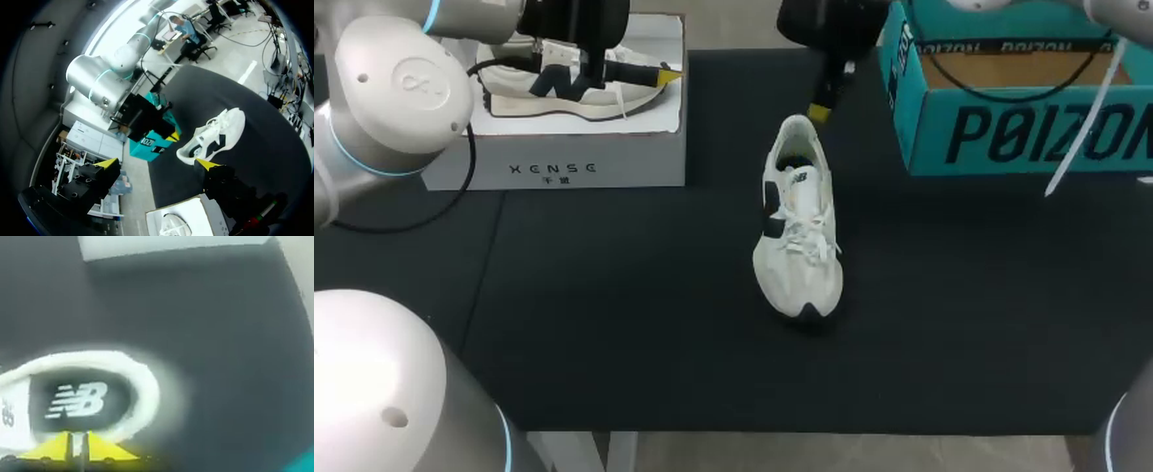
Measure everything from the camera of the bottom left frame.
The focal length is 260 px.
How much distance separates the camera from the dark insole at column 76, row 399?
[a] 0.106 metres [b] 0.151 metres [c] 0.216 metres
c
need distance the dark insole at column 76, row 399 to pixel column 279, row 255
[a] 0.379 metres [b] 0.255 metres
a
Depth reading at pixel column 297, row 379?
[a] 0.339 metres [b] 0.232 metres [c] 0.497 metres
a
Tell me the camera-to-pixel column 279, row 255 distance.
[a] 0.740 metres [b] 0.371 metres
b
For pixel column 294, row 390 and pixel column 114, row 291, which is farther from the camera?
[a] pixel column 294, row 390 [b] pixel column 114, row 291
a
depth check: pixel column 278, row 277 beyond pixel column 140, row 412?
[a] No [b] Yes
b
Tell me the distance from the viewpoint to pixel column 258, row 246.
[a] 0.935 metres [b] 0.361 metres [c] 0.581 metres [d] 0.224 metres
b
